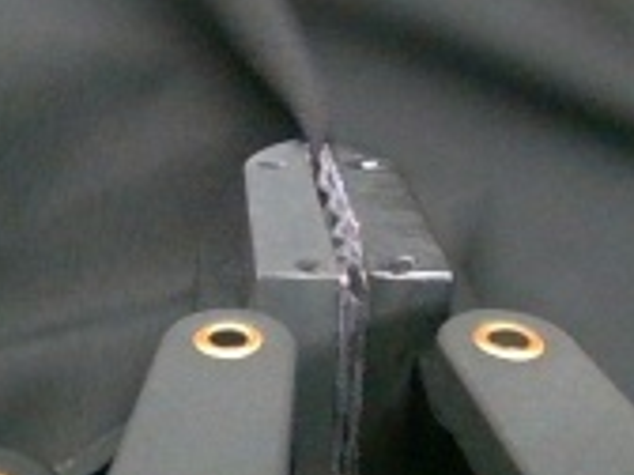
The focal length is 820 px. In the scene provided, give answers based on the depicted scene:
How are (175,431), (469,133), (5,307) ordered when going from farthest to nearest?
(469,133)
(5,307)
(175,431)

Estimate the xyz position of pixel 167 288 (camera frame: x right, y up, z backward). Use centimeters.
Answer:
(-2.6, -0.9, -14.1)

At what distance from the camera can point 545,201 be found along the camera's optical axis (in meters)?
0.179

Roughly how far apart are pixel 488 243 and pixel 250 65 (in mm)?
60

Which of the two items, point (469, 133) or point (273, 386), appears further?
point (469, 133)

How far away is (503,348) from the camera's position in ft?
0.268

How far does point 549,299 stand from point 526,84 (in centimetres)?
4.8

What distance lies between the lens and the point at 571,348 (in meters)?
0.078

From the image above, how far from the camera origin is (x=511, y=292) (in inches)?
6.67

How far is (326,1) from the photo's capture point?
0.176m

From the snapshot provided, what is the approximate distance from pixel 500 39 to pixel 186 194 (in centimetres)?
7.9

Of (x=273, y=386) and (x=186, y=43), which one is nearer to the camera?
(x=273, y=386)

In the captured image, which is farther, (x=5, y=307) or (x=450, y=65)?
(x=450, y=65)

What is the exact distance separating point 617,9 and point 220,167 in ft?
0.336

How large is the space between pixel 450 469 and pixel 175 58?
0.109 m

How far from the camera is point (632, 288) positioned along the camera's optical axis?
0.177 m

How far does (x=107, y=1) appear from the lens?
0.161 meters

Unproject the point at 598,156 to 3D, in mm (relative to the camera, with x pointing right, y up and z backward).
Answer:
(61, 18, -186)

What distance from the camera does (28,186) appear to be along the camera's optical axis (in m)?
0.138

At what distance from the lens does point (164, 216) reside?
0.486 feet

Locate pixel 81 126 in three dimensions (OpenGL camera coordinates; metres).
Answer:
(-0.044, 0.021, -0.148)

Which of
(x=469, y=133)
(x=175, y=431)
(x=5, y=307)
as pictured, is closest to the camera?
(x=175, y=431)
